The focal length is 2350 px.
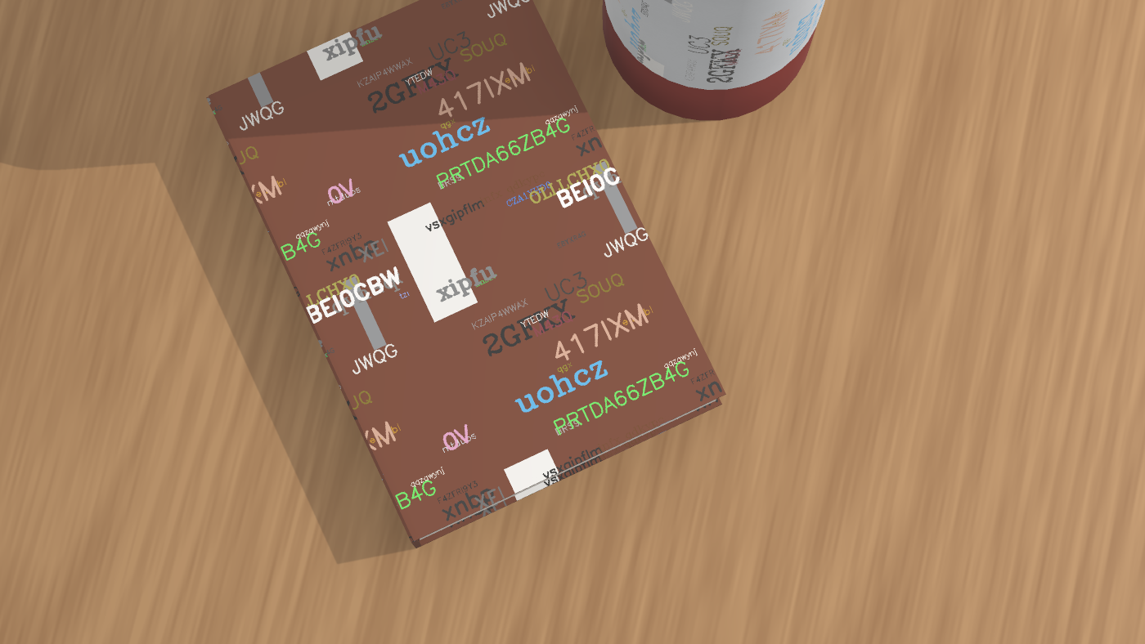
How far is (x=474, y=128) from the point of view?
812 millimetres

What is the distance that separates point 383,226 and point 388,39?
67 millimetres

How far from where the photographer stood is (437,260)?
0.803 meters

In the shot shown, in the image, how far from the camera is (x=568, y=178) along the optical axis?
0.808 m

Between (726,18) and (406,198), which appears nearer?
(726,18)

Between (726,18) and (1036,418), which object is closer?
(726,18)

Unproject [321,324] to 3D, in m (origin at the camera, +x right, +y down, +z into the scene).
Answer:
(-0.085, 0.001, 0.799)

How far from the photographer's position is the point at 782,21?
2.419ft

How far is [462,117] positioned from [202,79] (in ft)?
0.327

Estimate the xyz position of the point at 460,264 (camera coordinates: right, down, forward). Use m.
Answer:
(-0.038, -0.020, 0.803)

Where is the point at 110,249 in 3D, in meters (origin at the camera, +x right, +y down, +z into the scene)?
(-0.163, -0.026, 0.829)

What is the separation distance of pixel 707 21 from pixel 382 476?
0.626ft

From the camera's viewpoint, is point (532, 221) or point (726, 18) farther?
point (532, 221)

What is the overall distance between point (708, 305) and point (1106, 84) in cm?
16.4

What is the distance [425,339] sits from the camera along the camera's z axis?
0.798m

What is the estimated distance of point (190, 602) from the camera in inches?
31.75

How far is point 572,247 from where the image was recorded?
0.804 metres

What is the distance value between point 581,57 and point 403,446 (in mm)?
157

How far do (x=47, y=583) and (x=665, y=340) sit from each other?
22.8 centimetres

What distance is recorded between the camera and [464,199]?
807mm

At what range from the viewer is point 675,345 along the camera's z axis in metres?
0.797
